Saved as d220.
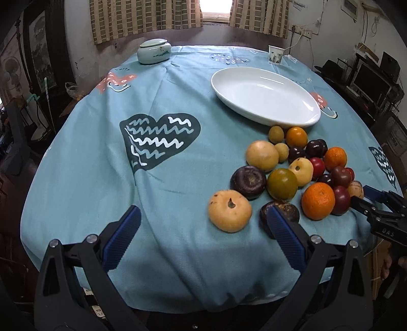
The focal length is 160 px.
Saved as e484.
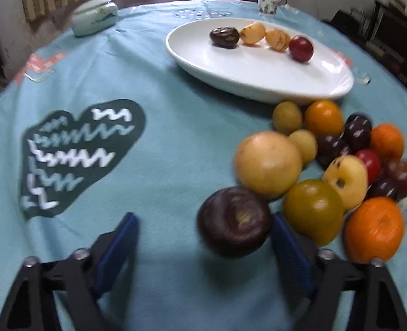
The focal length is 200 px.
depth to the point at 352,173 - 10.3cm.
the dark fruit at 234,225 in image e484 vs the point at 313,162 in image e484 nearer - The dark fruit at 234,225 in image e484.
